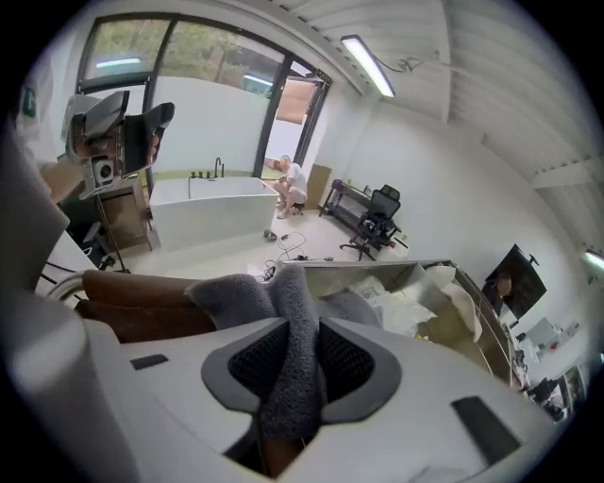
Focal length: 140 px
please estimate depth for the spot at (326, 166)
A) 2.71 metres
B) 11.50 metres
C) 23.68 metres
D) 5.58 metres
A
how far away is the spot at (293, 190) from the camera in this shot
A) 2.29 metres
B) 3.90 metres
A
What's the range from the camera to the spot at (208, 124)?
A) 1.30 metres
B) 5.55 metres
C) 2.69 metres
A
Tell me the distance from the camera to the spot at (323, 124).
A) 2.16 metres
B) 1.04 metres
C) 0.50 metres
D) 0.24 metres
A
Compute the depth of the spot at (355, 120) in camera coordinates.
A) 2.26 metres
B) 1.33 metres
A
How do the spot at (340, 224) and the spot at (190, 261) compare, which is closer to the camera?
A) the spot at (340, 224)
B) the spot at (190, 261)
B
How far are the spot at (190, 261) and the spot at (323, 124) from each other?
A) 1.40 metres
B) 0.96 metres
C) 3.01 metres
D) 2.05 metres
C
